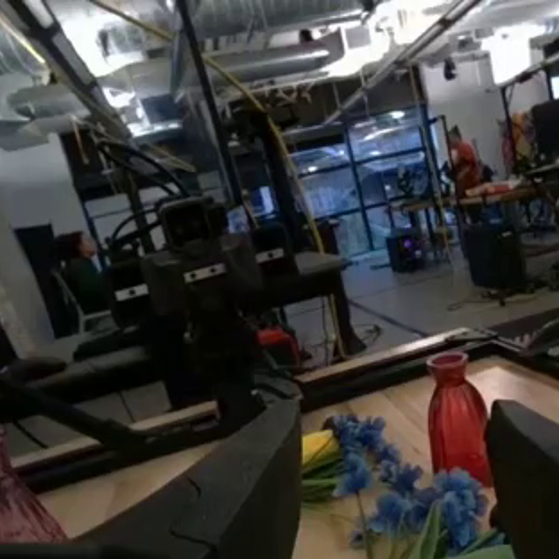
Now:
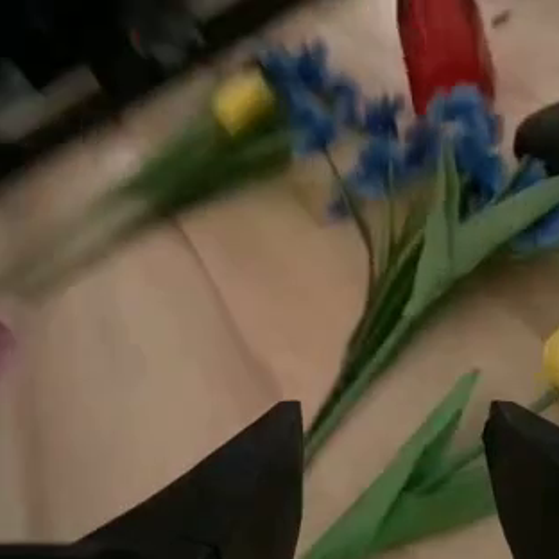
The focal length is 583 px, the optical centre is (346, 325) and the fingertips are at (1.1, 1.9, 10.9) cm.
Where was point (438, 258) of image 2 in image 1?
out of view
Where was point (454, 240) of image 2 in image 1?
out of view
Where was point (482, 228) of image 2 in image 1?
out of view
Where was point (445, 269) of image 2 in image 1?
out of view
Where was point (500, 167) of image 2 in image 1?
[472, 531]
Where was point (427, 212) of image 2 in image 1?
[411, 551]
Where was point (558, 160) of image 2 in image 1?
[510, 534]
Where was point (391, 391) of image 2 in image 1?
out of view
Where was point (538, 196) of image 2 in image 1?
[488, 556]
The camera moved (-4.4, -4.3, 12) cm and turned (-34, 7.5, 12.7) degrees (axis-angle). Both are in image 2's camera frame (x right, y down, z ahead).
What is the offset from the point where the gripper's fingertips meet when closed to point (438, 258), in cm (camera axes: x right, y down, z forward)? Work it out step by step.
Same point in image 1: out of view, so can't triangulate
Estimated depth ~ 26.1 cm
Right of the camera = (x - centre x) * depth / focal length = (438 - 346) * 26.1 / 583 = 4.1 cm
Down from the camera = (y - centre y) * depth / focal length = (258 - 325) * 26.1 / 583 = -3.0 cm
Offset = (right, down, depth) - fingertips = (4.1, -3.0, 26.1) - (1.1, 1.9, 10.9) = (3.0, -4.9, 15.2) cm
If I closed now, would that point be between the fingertips? no
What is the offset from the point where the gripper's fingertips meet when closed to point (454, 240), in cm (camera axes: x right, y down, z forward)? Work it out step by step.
Same point in image 1: out of view, so can't triangulate
Estimated depth ~ 26.2 cm
Right of the camera = (x - centre x) * depth / focal length = (454 - 346) * 26.2 / 583 = 4.9 cm
Down from the camera = (y - centre y) * depth / focal length = (240 - 325) * 26.2 / 583 = -3.8 cm
Offset = (right, down, depth) - fingertips = (4.9, -3.8, 26.2) - (1.1, 1.9, 10.9) = (3.8, -5.7, 15.3) cm
If I closed now, would that point be between the fingertips? no
